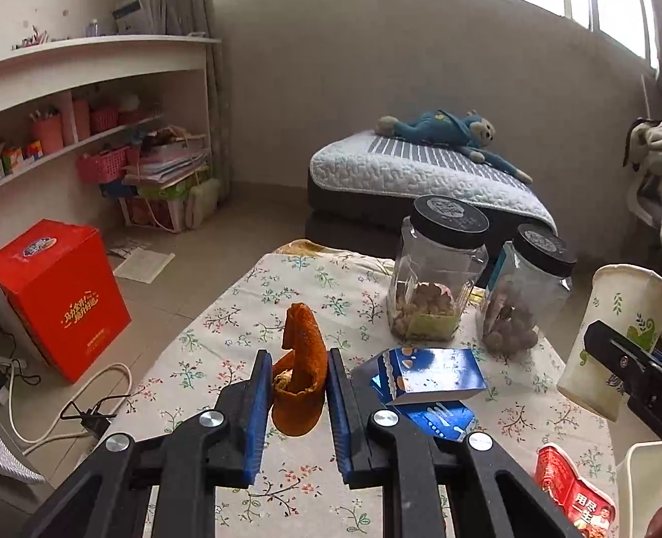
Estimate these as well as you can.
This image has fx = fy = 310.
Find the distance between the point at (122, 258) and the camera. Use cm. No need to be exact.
93 cm.
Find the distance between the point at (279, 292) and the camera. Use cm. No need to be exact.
44 cm.
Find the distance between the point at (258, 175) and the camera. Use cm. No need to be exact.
130 cm.
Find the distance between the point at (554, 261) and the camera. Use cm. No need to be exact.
29 cm.
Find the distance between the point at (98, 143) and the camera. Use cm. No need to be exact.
90 cm.
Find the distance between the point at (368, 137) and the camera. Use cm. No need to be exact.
82 cm.
